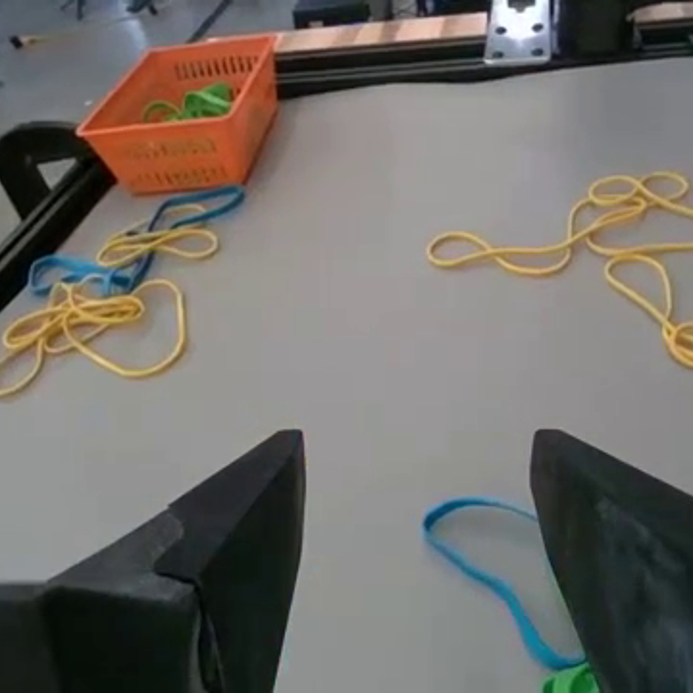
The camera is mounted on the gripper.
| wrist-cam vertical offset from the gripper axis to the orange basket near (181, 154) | Up 0.038 m. |
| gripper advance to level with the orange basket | 0.347 m. |
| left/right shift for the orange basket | Left 0.133 m. |
